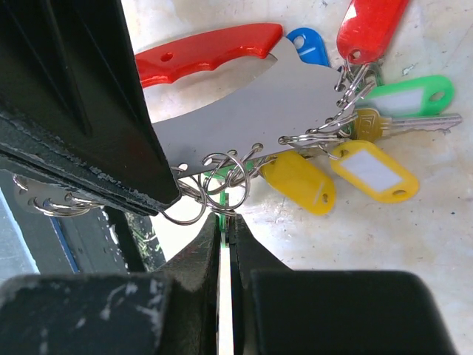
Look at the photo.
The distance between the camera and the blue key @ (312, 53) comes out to 0.136 m.
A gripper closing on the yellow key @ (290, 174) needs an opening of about 0.021 m.
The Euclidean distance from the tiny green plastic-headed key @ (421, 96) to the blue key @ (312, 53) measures 0.052 m.
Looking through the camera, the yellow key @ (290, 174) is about 0.146 m away.
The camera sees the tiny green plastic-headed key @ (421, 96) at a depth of 0.125 m.
